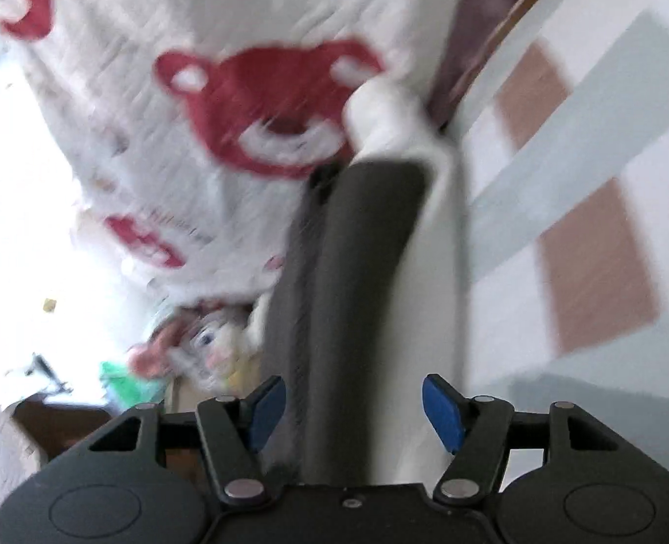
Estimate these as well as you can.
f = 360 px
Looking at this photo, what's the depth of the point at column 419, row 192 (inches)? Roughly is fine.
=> Looks like 10 inches.
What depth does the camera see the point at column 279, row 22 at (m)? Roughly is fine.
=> Approximately 0.27 metres.
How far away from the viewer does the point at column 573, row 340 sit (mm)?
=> Roughly 159 millimetres.
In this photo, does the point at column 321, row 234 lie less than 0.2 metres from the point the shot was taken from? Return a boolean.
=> false
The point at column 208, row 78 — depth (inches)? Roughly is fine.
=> I'd estimate 13 inches.
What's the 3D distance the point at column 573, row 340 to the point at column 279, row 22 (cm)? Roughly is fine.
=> 33 centimetres
